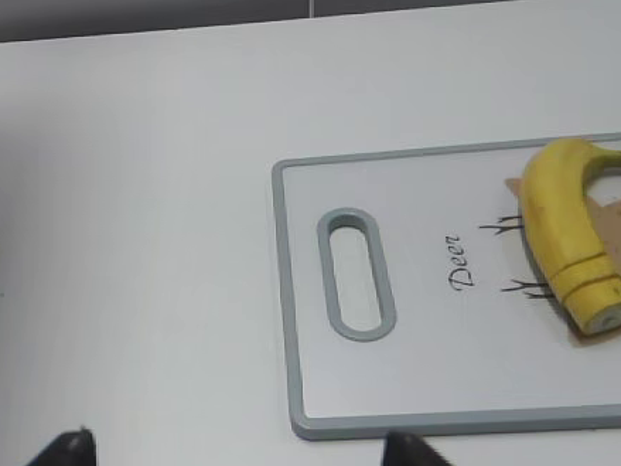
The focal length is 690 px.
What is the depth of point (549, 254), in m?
0.406
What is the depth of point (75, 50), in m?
0.664
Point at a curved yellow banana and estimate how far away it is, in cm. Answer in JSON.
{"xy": [576, 264], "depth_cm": 39.4}
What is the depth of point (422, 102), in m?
0.560
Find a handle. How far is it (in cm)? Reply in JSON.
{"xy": [337, 220], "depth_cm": 47.5}
